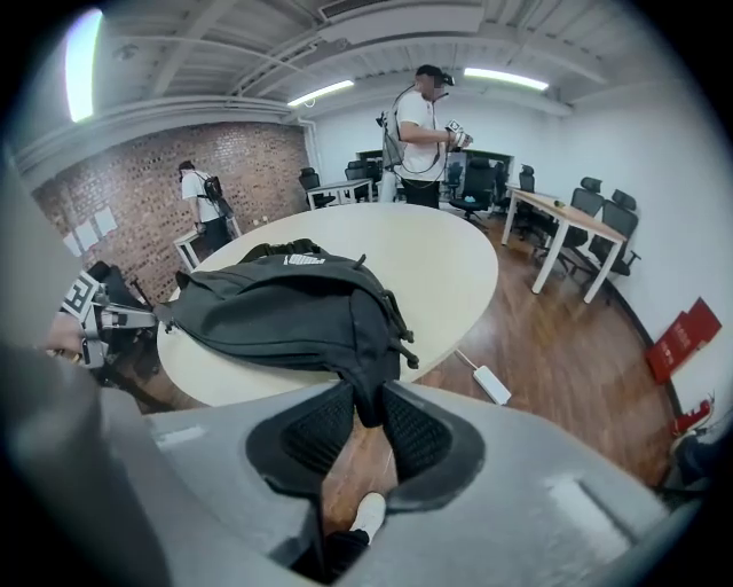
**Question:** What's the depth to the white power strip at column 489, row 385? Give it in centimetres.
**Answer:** 80.2

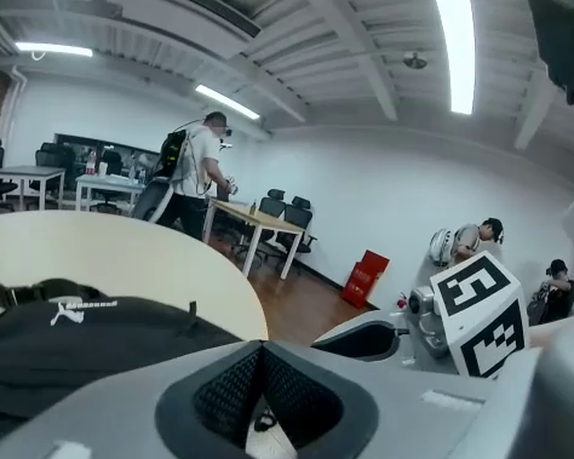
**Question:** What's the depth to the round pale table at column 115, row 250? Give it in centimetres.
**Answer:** 37.5

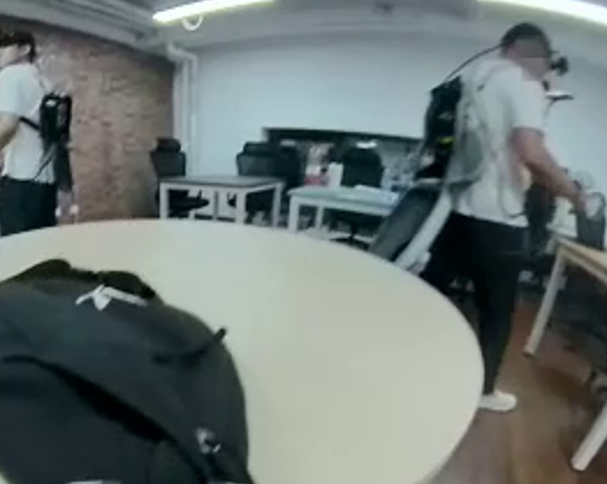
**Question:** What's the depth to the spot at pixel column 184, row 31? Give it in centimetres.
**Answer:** 401.0

